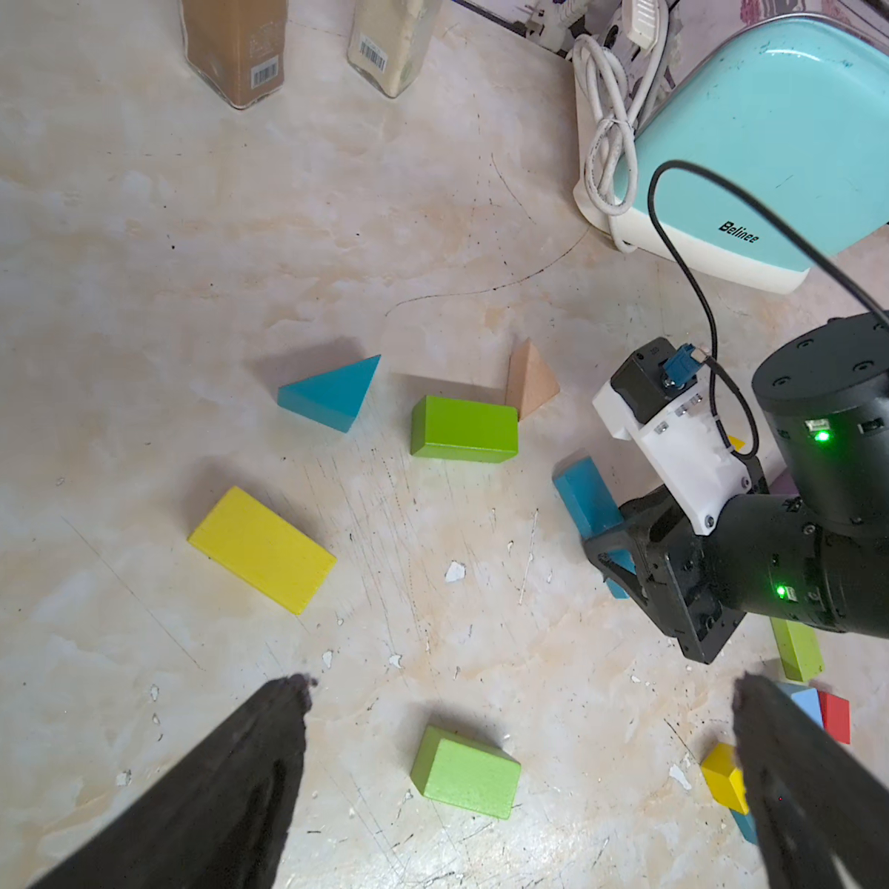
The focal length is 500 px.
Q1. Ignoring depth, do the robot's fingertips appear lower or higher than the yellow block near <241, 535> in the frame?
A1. lower

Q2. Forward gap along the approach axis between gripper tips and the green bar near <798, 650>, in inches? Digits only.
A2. 8.4

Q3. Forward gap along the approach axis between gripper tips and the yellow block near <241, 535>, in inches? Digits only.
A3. 4.7

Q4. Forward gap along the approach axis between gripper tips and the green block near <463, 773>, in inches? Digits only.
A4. 3.4

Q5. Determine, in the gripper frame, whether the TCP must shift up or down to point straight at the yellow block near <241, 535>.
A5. down

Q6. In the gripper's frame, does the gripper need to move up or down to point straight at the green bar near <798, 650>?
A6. down

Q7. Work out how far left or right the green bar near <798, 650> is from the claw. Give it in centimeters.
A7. 23.0 to the right

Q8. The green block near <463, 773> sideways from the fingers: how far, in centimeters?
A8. 2.3 to the left

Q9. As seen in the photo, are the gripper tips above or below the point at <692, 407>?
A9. below

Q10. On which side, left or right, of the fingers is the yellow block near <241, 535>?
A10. left

